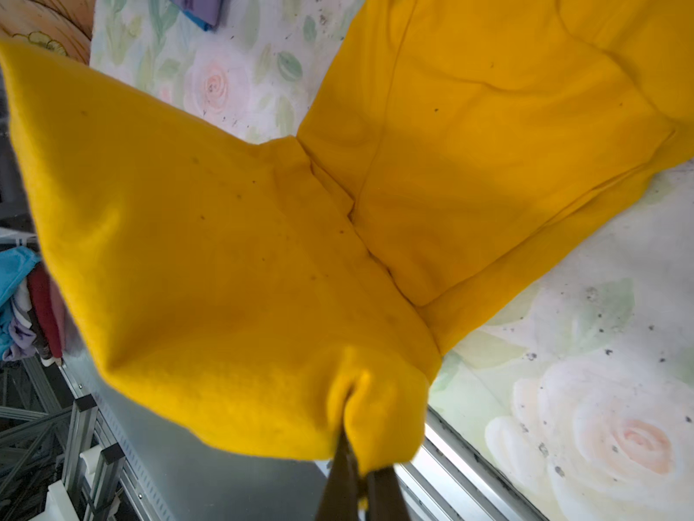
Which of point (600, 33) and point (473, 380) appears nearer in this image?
point (600, 33)

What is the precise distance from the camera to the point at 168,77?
375mm

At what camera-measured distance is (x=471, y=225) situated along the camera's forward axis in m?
0.190

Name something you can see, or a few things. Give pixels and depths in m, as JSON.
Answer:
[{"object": "yellow t-shirt", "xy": [494, 157], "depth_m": 0.177}]

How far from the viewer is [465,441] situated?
0.215m

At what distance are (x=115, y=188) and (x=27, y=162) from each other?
0.019 metres

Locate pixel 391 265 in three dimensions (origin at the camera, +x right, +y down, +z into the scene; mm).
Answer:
(34, 4, 219)

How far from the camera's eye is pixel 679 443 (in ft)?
0.491

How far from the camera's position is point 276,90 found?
286 millimetres

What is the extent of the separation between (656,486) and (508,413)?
0.083 m

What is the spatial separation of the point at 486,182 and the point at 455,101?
5.2cm

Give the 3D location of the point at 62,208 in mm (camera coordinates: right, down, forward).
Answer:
(-75, -13, 82)

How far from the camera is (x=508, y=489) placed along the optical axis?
0.661 ft

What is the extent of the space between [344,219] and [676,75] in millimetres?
190

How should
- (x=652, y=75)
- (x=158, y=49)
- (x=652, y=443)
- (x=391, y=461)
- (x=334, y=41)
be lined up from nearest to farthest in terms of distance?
(x=391, y=461) → (x=652, y=75) → (x=652, y=443) → (x=334, y=41) → (x=158, y=49)

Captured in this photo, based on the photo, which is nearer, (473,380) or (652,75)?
(652,75)

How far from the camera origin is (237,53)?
31.0cm

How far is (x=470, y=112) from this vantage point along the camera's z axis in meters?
0.182
